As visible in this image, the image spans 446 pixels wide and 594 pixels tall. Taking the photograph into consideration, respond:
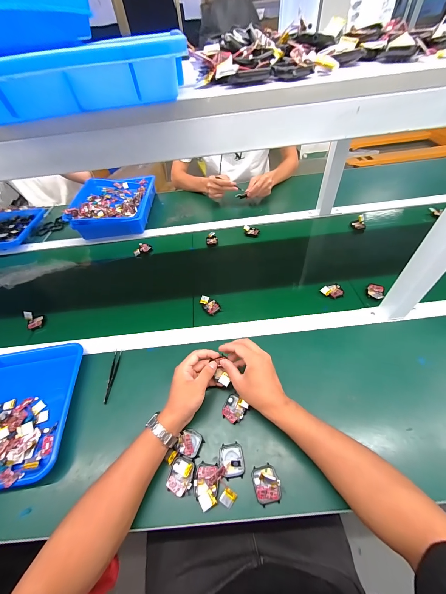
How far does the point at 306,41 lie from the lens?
10.58 inches

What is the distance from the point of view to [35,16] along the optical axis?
27.6 centimetres

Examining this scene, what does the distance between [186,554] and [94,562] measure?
0.267 m

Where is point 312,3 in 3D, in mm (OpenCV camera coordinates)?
(141, -465, 371)

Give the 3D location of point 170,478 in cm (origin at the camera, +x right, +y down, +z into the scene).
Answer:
(-8.2, 28.5, 36.7)

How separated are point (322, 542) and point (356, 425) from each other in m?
0.252

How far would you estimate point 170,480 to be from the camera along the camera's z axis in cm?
36.5

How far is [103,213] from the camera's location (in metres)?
0.779

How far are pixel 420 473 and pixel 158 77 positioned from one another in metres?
0.615

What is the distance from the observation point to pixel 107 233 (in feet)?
2.627

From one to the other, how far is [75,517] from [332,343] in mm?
540

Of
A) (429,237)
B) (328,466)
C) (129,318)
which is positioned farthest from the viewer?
(129,318)

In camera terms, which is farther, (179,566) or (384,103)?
(179,566)

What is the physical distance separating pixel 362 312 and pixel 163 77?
0.548m

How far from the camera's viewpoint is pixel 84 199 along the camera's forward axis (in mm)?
841

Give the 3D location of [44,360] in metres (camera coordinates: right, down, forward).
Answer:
(-0.383, 0.137, 0.505)

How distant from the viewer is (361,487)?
304 millimetres

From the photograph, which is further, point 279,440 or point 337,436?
point 279,440

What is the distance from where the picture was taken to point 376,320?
51.2cm

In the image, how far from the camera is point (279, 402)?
364mm

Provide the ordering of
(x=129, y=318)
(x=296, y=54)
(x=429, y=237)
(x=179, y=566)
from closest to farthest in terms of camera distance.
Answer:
(x=296, y=54) < (x=429, y=237) < (x=179, y=566) < (x=129, y=318)

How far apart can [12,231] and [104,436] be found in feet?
2.776

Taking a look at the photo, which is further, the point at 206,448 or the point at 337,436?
the point at 206,448
